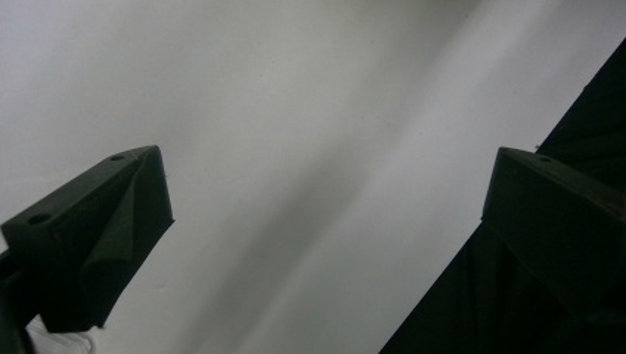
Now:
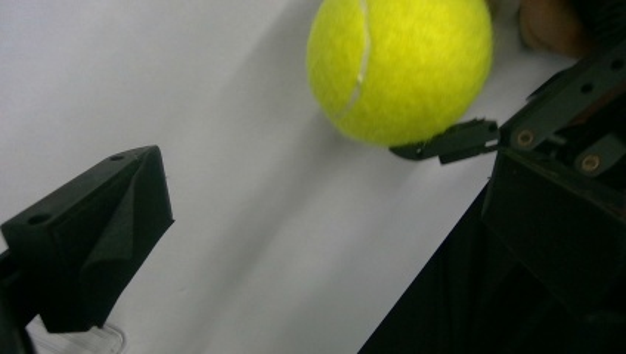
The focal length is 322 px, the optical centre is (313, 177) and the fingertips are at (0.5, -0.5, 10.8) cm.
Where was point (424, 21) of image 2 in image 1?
out of view
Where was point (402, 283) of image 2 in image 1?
[425, 282]
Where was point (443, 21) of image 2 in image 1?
out of view
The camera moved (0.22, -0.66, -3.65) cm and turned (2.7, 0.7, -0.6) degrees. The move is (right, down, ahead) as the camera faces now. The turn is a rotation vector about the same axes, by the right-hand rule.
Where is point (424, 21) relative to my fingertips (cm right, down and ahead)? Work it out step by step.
Match in image 1: out of view, so can't triangulate
Depth by eye ≈ 9.4 cm
Right of the camera = (x - centre x) * depth / focal length = (424 - 313) * 9.4 / 322 = 3.2 cm
Down from the camera = (y - centre y) * depth / focal length = (21 - 177) * 9.4 / 322 = -4.6 cm
From the fingertips = (right, down, depth) - fingertips = (3.2, -4.6, 9.4) - (0.5, -0.5, 10.8) = (2.7, -4.1, -1.4) cm
Between the fingers? no
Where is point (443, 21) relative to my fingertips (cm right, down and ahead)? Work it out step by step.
Match in image 1: out of view, so can't triangulate
Depth by eye ≈ 9.5 cm
Right of the camera = (x - centre x) * depth / focal length = (443 - 313) * 9.5 / 322 = 3.8 cm
Down from the camera = (y - centre y) * depth / focal length = (21 - 177) * 9.5 / 322 = -4.6 cm
From the fingertips = (right, down, depth) - fingertips = (3.8, -4.6, 9.5) - (0.5, -0.5, 10.8) = (3.3, -4.1, -1.3) cm
Between the fingers? no
